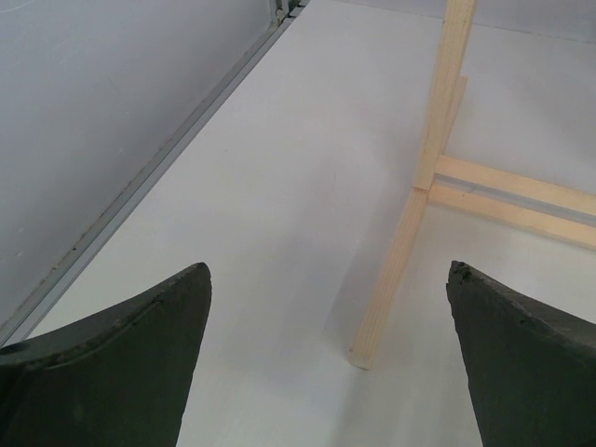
**Camera-to-spot at pixel (289, 125) range?**
36.7 centimeters

**What distance separates the spot at pixel (208, 53) from the camera?**
43.4 centimeters

**Give the 3D distance separating the spot at pixel (387, 297) and the spot at pixel (18, 335).**
24.5 centimeters

